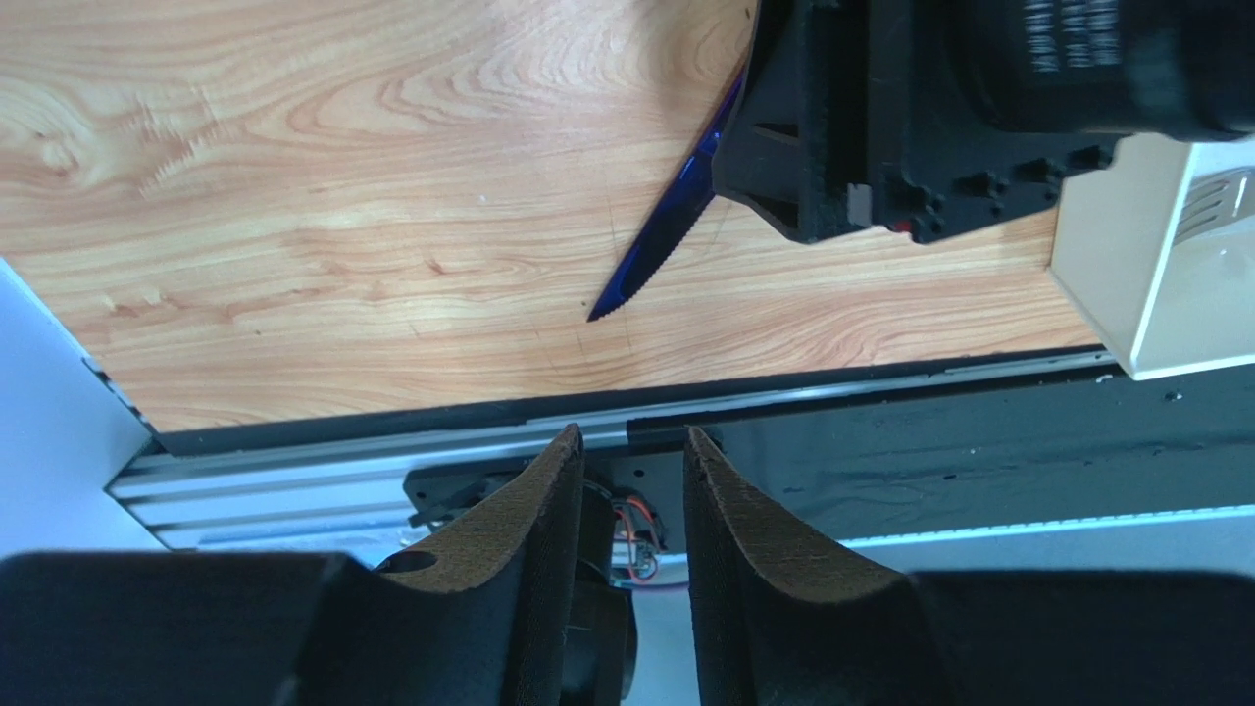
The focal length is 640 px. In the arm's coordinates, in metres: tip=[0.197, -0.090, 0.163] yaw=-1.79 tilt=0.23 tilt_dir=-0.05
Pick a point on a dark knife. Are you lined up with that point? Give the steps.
Dark knife: at (686, 199)
Where the gripper would land: (652, 179)
Offset right in the picture: about 0.016 m
Offset up in the picture: about -0.009 m
Picture right, in the arm's axes = (cos(yaw), sin(yaw)) = (cos(-1.79), sin(-1.79)) = (-0.217, -0.976)
Picture up, in the arm's axes = (-sin(yaw), cos(yaw)) = (0.976, -0.217)
Move = offset right * picture right + offset up * picture up = 0.016 * (-0.217, -0.976) + (-0.009) * (0.976, -0.217) = (-0.012, -0.014) m
Target = tip + move = (0.197, -0.090) + (-0.012, -0.014) = (0.185, -0.104) m
Distance to move = sqrt((-0.012)^2 + (-0.014)^2) = 0.018 m
Lined up (within 0.02 m)? 0.018 < 0.02, so yes
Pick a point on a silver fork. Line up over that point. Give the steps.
Silver fork: at (1218, 199)
Where the gripper would land: (652, 179)
Offset right in the picture: about 0.241 m
Offset up in the picture: about -0.001 m
Picture right, in the arm's axes = (cos(yaw), sin(yaw)) = (cos(-1.79), sin(-1.79)) = (-0.217, -0.976)
Picture up, in the arm's axes = (-sin(yaw), cos(yaw)) = (0.976, -0.217)
Move = offset right * picture right + offset up * picture up = 0.241 * (-0.217, -0.976) + (-0.001) * (0.976, -0.217) = (-0.053, -0.235) m
Target = tip + move = (0.197, -0.090) + (-0.053, -0.235) = (0.144, -0.325) m
Distance to move = sqrt((-0.053)^2 + (-0.235)^2) = 0.241 m
Lined up already (within 0.02 m)? 0.241 >= 0.02, so no
